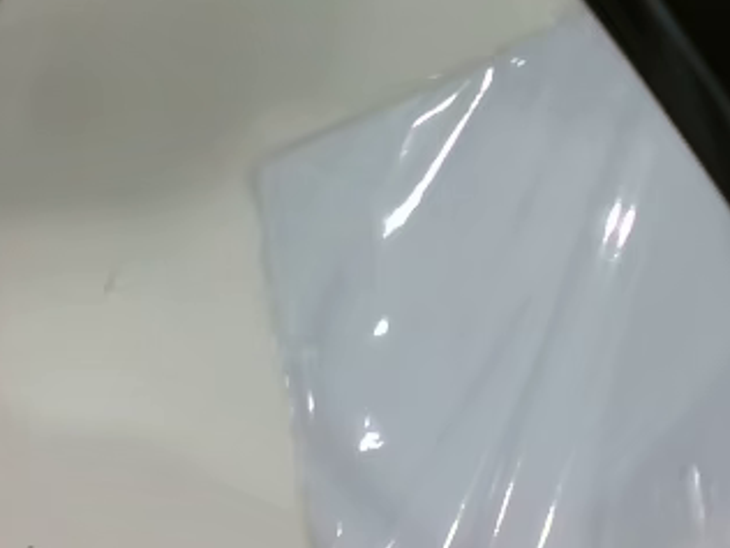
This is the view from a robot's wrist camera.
Operator: Locate the bag and estimate the distance from the camera (cm). Not visible? Then just say "can't see it".
Robot: (548, 433), 32 cm
Operator: Is the spot at pixel (444, 301) more remote from the camera than the spot at pixel (114, 292)?
Robot: Nope.
